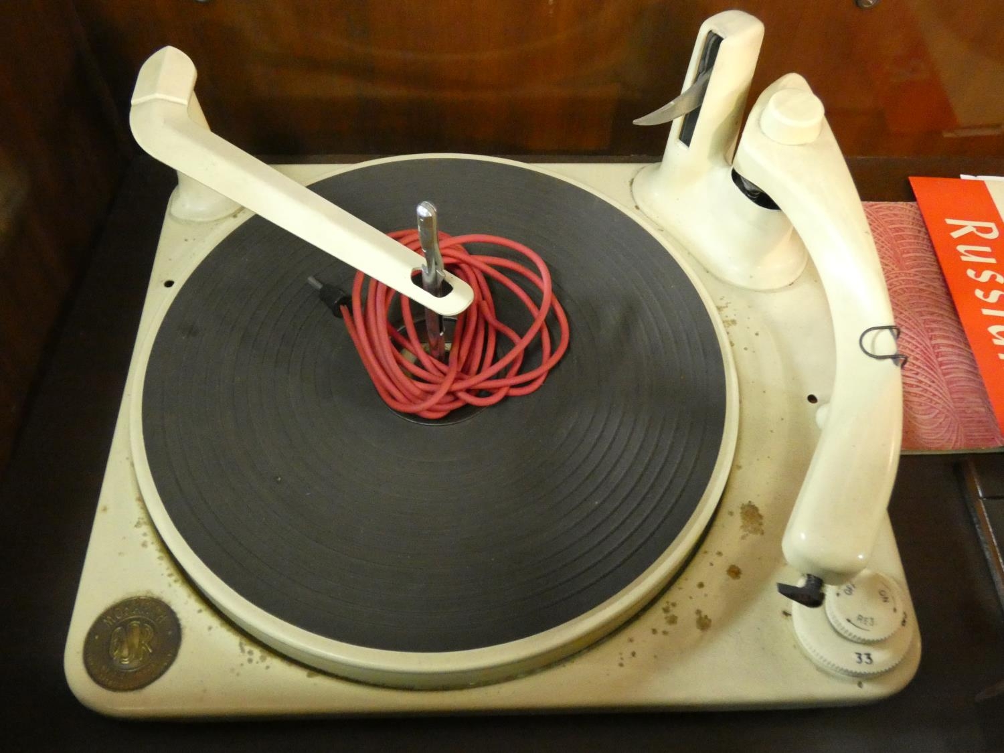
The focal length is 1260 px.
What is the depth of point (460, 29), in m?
0.602
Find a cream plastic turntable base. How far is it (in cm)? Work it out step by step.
Pixel: (620, 670)
Opposite edges: (71, 622), (885, 525)
Apparent span = √((885 - 71)² + (622 - 525)²) = 820 px
True span ≈ 31.8 cm
Depth = focal length · true span / apparent span = 1260 · 31.8 / 820 = 48.9 cm
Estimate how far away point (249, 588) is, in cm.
47.2
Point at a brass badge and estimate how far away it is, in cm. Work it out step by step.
Pixel: (132, 644)
Opposite edges: (90, 678), (172, 610)
Apparent span = √((172 - 90)² + (678 - 610)²) = 107 px
True span ≈ 4.0 cm
Depth = focal length · true span / apparent span = 1260 · 4.0 / 107 = 47.1 cm
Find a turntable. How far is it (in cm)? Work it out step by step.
Pixel: (523, 493)
Opposite edges: (102, 493), (897, 379)
Apparent span = √((897 - 102)² + (493 - 379)²) = 803 px
True span ≈ 31.9 cm
Depth = focal length · true span / apparent span = 1260 · 31.9 / 803 = 50.1 cm
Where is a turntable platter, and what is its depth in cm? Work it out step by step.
Pixel: (434, 494)
Opposite edges: (138, 474), (730, 409)
Apparent span = √((730 - 138)² + (474 - 409)²) = 596 px
True span ≈ 23.9 cm
Depth = focal length · true span / apparent span = 1260 · 23.9 / 596 = 50.5 cm
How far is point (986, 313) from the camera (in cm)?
56.7
